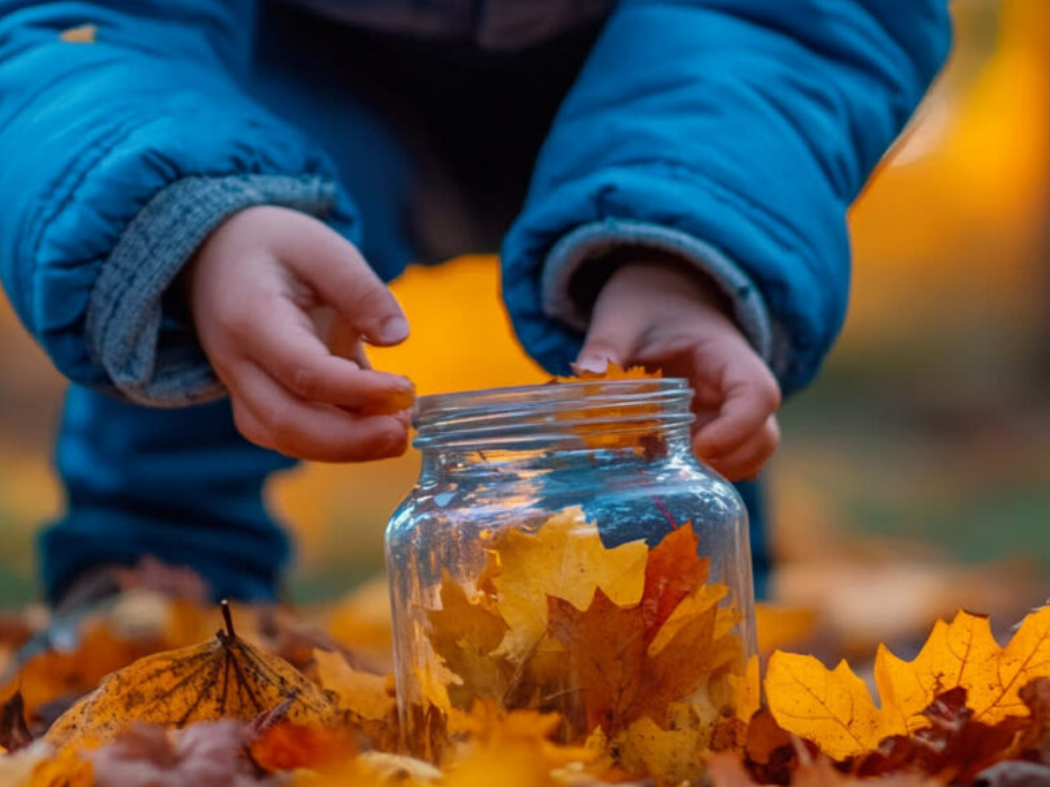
The jacket cuff seen at x=151, y=272 less wide than 0.07 meters? (Y/N) -> N
For a 0.05 meters opening, is the glass jar seen at x=570, y=569 narrow enough? (Y/N) -> N
What is the Euclidean distance between the jacket cuff seen at x=151, y=272 and the orange maple leaf seen at x=914, y=682 in metres? -> 0.309
